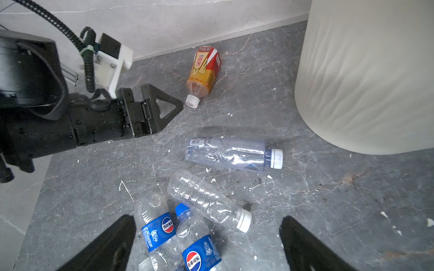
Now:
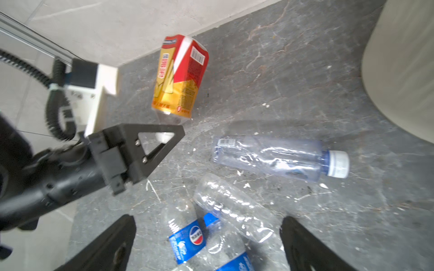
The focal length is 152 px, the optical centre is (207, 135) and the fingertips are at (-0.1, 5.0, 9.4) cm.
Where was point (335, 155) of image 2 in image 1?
[274, 151]
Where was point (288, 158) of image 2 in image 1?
[243, 154]
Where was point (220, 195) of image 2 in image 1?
[190, 188]
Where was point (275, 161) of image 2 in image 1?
[234, 156]
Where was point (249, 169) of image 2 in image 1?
[215, 164]
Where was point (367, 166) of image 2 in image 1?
[297, 161]
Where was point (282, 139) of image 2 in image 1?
[240, 140]
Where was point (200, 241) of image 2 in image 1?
[171, 229]
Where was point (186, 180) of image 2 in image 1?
[160, 179]
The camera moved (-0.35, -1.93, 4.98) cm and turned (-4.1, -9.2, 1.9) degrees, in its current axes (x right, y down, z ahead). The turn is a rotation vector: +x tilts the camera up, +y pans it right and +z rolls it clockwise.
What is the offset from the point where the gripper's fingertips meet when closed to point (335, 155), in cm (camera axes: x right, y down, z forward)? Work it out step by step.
Match in image 1: (274, 151)
Lens distortion: small
Without the rotation = (274, 151) rotated by (4.1, 9.2, -1.9) degrees = (306, 138)
Disparity in x = 306 - 335 = -29 px
Pixels from centre = 306 - 207 = 99 px
Depth = (focal length * move right - pixels from centre * move ahead) / disparity = (152 * (-0.35) - 99 * 4.98) / (-29) = (-53.2 - 493.02) / (-29) = -546.22 / (-29) = 18.8 cm
Right of the camera: about 15.8 cm
Down from the camera: about 2.3 cm
Offset = (right, down, depth) - fingertips = (15.8, 2.3, 18.8) - (-0.1, 5.0, 9.4) = (15.9, -2.7, 9.4) cm
Between the fingers? no
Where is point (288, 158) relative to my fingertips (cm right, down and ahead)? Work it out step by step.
Match in image 1: (243, 154)
Lens distortion: small
Without the rotation = (243, 154) rotated by (4.1, 9.2, -1.9) degrees = (270, 142)
Disparity in x = 270 - 288 = -18 px
Pixels from centre = 270 - 207 = 63 px
Depth = (focal length * move right - pixels from centre * move ahead) / disparity = (152 * (-0.35) - 63 * 4.98) / (-18) = (-53.2 - 313.74) / (-18) = -366.94 / (-18) = 20.4 cm
Right of the camera: about 10.9 cm
Down from the camera: about 2.9 cm
Offset = (right, down, depth) - fingertips = (10.9, 2.9, 20.4) - (-0.1, 5.0, 9.4) = (11.0, -2.1, 11.0) cm
Between the fingers? no
